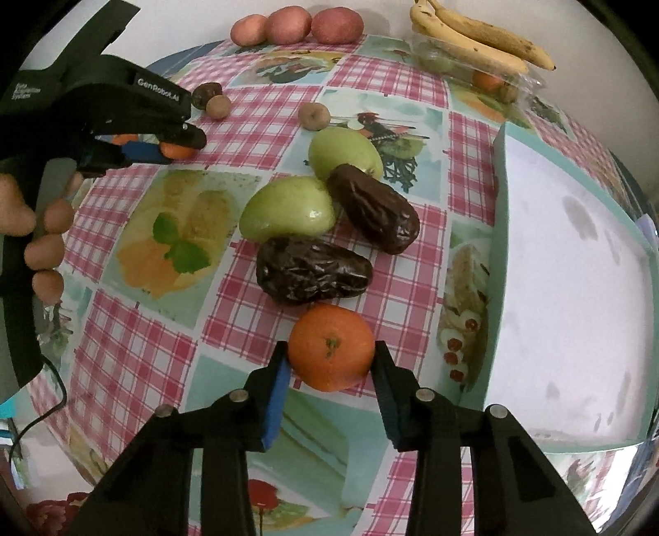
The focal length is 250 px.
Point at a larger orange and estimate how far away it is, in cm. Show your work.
Pixel: (330, 341)
Edge pixels: (317, 389), (344, 308)
Size in the image = sqrt((344 - 317)**2 + (389 - 308)**2) = 85 px
Actual size ~ 3.7 cm
Depth = focal length * actual size / size in the image = 250 * 3.7 / 85 = 10.9 cm
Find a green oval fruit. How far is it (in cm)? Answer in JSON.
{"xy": [291, 205], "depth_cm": 11.7}
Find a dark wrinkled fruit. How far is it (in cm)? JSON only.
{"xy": [376, 209], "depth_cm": 11.3}
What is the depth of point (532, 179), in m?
0.153
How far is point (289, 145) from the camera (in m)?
0.172
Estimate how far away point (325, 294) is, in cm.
11.7
